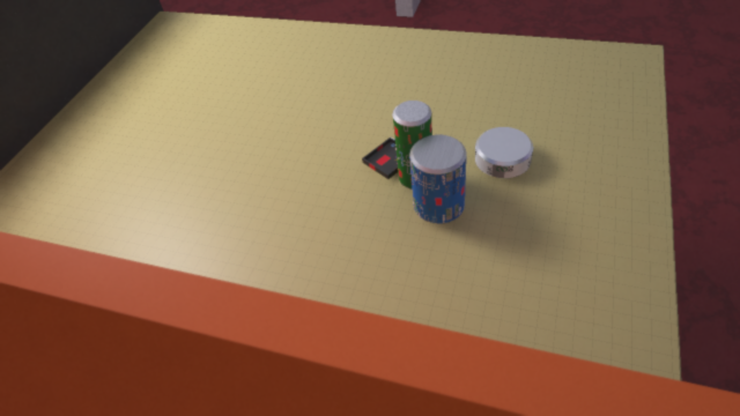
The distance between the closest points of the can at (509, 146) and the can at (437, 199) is 2.2 inches.
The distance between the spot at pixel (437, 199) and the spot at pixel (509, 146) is 6.5 inches.
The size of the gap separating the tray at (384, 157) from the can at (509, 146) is 3.6 inches.
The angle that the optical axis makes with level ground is 49°.
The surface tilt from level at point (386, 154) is 1°.
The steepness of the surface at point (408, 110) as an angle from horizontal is 0°.
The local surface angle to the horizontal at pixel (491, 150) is 0°.
